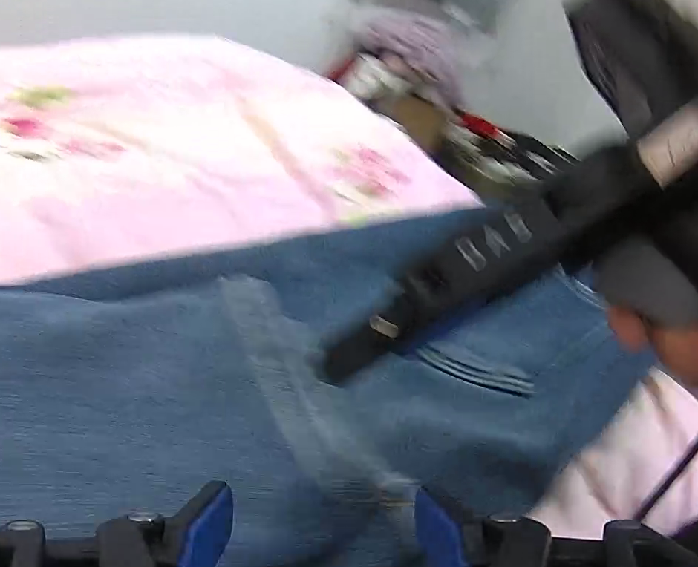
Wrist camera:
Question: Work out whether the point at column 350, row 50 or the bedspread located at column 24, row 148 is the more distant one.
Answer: the point at column 350, row 50

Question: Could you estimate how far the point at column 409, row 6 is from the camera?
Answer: roughly 7.0 feet

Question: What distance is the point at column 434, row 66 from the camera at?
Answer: roughly 6.3 feet

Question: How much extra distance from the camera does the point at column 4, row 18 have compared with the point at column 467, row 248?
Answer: roughly 4.0 feet

